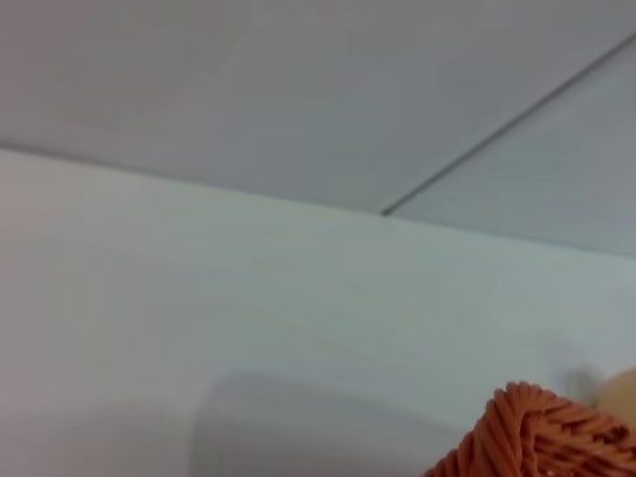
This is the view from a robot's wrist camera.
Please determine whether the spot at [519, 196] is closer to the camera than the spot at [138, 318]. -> no
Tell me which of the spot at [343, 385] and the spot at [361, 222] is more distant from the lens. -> The spot at [361, 222] is further.
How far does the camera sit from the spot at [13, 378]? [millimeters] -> Roughly 276 mm.
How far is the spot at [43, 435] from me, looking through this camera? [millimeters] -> It's roughly 271 mm from the lens.
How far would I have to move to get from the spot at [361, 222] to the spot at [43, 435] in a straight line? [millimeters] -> About 210 mm.
